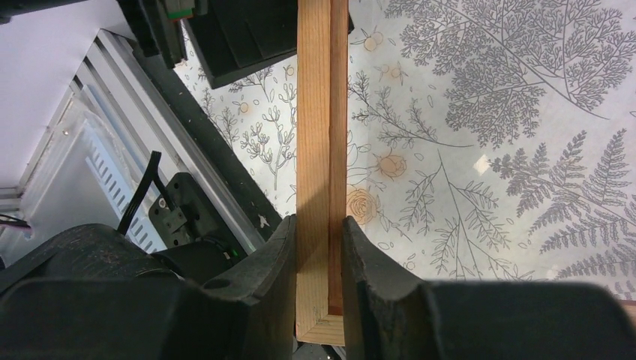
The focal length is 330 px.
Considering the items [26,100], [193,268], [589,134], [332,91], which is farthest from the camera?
[26,100]

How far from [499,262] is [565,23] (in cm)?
15.1

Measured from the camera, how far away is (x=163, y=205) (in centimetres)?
32.4

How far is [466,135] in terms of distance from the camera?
8.51 inches

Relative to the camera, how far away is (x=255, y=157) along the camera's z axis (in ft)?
0.944

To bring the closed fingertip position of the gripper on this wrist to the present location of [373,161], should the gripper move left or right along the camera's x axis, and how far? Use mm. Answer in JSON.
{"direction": "right", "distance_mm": 40}

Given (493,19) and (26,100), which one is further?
(26,100)

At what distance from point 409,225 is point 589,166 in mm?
113

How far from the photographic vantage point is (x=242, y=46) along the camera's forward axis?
0.499 feet

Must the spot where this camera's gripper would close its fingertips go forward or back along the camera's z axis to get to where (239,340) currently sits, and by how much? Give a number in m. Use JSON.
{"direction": "back", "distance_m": 0.095}

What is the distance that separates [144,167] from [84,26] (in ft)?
0.590

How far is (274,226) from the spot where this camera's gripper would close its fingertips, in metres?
0.159

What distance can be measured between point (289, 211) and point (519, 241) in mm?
169

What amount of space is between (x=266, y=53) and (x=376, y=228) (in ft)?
0.484

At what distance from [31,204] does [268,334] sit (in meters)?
0.544

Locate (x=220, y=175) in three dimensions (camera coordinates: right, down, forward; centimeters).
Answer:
(-9.9, -0.8, 32.1)

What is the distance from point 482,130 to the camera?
0.695 feet

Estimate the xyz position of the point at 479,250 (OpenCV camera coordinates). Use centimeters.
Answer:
(10.6, 4.5, 21.5)

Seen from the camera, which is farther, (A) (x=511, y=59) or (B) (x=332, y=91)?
(A) (x=511, y=59)

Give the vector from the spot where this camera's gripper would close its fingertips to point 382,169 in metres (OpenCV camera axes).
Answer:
(0.047, -0.029, 0.091)

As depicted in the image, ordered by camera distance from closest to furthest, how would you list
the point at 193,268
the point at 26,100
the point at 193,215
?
the point at 193,268, the point at 193,215, the point at 26,100

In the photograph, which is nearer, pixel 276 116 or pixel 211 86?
pixel 211 86

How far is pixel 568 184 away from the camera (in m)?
0.193

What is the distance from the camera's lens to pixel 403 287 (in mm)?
69

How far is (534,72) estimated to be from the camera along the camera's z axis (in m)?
0.199

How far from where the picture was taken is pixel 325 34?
134 millimetres

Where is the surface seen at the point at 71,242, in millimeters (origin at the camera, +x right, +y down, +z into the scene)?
(-156, 37, 200)
